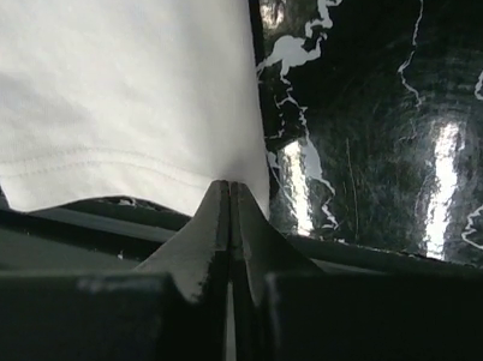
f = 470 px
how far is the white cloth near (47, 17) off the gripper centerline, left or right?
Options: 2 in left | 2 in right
2 in left
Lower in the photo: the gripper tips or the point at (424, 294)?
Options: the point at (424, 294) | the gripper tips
the point at (424, 294)
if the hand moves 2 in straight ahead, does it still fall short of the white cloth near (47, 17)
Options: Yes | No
No
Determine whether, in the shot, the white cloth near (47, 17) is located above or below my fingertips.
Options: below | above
above
